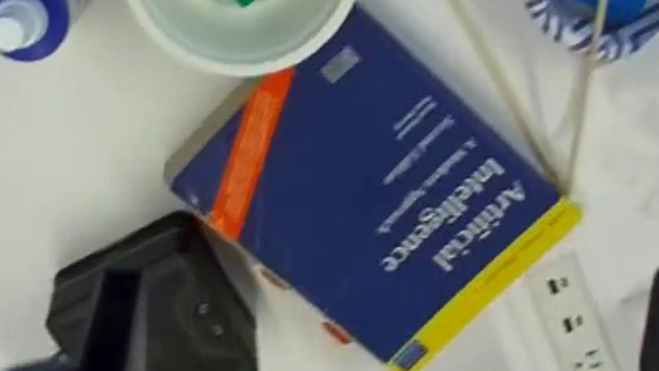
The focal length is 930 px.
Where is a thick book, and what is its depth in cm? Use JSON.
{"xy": [348, 174], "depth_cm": 65.4}
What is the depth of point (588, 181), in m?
0.711
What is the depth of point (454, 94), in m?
0.643
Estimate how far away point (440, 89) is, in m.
0.638
